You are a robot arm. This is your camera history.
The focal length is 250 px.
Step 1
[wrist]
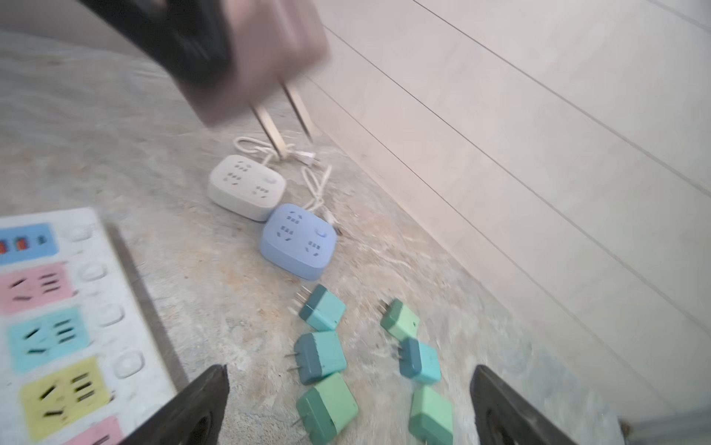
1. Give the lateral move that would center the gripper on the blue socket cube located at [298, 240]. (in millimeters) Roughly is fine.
left by 57 mm
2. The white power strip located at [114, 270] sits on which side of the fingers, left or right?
left
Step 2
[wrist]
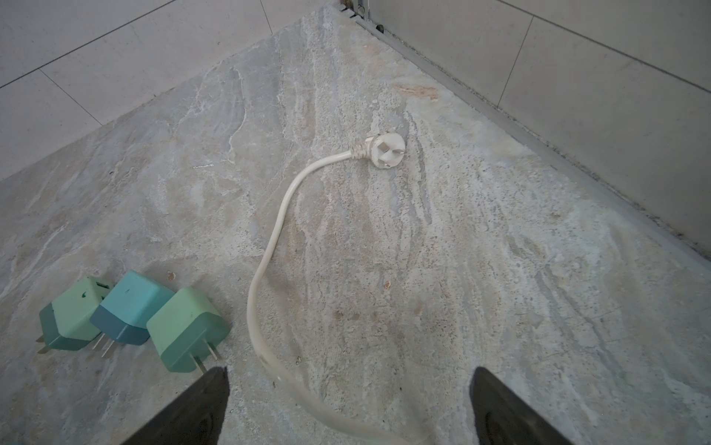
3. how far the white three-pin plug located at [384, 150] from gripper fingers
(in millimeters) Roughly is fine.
184 mm
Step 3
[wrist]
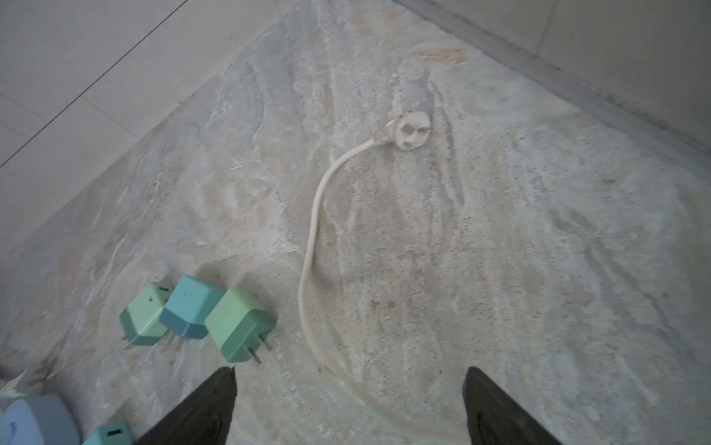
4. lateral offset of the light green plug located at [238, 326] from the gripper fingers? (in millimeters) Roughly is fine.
left by 83 mm
